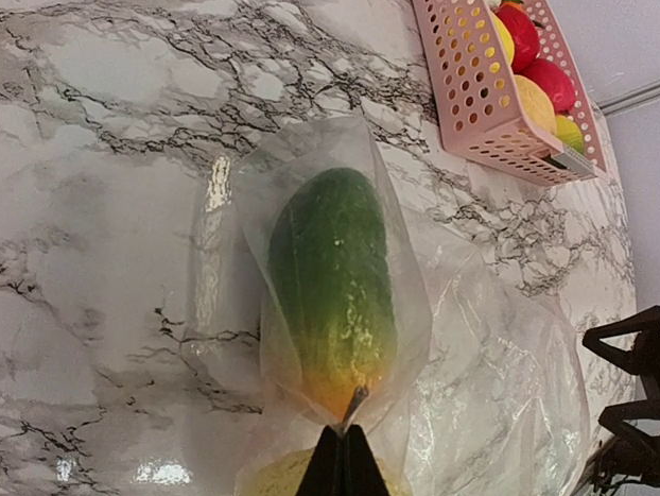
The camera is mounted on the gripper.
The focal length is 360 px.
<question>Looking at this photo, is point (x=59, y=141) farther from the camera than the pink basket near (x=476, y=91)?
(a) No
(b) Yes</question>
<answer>a</answer>
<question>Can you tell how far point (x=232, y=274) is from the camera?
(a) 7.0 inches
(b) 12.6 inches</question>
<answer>a</answer>
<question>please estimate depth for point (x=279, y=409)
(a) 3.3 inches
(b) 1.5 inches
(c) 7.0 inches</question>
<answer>c</answer>
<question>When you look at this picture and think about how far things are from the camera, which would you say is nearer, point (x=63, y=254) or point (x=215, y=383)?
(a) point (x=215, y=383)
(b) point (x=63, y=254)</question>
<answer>b</answer>
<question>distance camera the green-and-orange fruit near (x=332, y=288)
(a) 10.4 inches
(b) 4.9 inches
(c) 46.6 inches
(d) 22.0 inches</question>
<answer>b</answer>
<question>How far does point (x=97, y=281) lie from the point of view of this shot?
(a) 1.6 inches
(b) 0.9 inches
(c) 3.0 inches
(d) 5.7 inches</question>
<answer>d</answer>
